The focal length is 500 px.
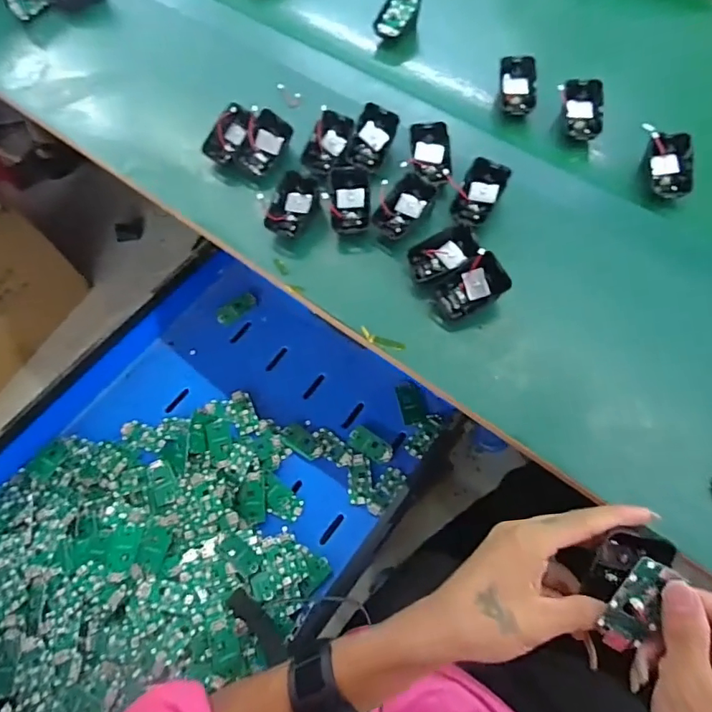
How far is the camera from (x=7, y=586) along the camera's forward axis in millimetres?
587

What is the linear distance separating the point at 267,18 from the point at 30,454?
702mm

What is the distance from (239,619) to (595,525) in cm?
43.6

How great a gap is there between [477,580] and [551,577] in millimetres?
70

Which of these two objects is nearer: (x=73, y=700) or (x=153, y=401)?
(x=73, y=700)

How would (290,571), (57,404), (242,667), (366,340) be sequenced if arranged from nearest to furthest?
1. (366,340)
2. (242,667)
3. (290,571)
4. (57,404)

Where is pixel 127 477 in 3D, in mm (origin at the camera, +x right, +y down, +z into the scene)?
(-305, 163, 671)

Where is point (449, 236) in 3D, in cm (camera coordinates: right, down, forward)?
(9.4, -11.9, 49.1)

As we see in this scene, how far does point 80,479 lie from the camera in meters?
0.668

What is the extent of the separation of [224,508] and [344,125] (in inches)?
19.06

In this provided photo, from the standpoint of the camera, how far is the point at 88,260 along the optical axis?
171.4 cm

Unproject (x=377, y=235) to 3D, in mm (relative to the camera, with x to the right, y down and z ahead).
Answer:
(23, -128, 524)

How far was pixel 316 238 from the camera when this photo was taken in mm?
550

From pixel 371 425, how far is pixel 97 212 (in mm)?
1451

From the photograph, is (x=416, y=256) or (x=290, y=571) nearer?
(x=416, y=256)

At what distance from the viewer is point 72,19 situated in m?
0.737

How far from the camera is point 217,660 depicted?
0.552 m

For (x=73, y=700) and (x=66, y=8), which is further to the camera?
(x=66, y=8)

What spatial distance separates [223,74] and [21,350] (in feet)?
3.223

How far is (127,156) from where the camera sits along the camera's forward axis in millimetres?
621

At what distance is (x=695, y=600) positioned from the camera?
0.942 ft

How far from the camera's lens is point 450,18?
0.807 meters

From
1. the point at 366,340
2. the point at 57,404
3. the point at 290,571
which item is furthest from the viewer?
the point at 57,404
